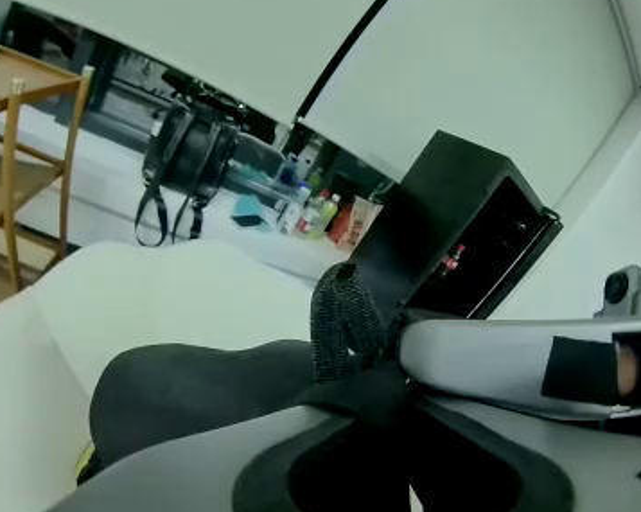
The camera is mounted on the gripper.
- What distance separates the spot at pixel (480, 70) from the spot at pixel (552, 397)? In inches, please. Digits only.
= 51.1
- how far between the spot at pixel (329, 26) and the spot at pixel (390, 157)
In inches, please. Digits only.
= 21.3
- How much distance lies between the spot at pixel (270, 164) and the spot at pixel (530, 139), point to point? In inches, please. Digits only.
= 56.8
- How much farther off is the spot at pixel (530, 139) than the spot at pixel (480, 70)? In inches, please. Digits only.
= 8.4
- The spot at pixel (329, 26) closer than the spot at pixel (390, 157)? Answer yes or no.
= Yes
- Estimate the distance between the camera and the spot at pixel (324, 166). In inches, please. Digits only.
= 55.7
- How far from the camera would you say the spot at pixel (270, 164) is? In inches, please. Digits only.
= 59.9
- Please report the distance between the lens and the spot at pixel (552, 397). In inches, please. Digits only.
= 2.4
